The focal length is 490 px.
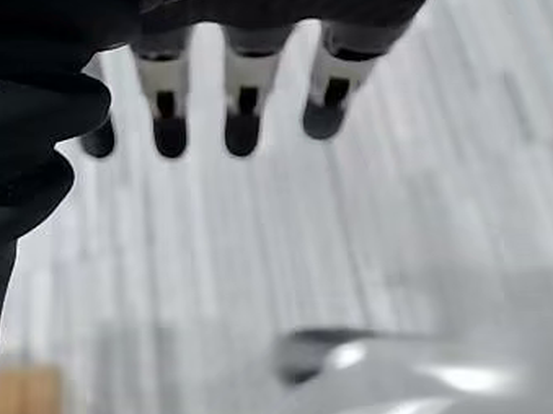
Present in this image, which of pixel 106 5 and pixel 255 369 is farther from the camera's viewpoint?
pixel 255 369

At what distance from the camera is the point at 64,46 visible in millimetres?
57

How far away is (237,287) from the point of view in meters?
0.636

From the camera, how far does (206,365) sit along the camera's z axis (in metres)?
0.621

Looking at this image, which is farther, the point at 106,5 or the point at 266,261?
the point at 266,261

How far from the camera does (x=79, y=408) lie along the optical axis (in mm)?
659

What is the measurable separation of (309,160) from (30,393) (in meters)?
0.505

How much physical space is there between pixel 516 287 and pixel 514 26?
303 mm

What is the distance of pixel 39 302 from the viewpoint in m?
0.722

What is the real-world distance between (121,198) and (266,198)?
22.8 cm

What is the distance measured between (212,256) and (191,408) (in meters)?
0.194

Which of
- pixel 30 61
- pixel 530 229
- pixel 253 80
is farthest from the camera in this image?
pixel 530 229

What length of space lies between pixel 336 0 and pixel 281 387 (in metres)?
0.554

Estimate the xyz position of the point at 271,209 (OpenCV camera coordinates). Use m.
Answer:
(-0.007, 0.003, 0.652)

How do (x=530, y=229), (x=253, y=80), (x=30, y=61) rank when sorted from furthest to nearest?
1. (x=530, y=229)
2. (x=253, y=80)
3. (x=30, y=61)

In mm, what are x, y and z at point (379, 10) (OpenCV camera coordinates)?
(19, -38, 102)

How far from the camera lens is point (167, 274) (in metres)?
0.668

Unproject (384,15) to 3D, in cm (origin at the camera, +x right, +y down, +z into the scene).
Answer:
(2.0, -3.8, 10.4)

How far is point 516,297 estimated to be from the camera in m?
0.563

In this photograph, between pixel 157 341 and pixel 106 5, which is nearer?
pixel 106 5

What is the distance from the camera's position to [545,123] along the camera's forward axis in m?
0.605

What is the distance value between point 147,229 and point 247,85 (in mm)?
559

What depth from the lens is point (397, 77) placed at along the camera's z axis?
0.658m
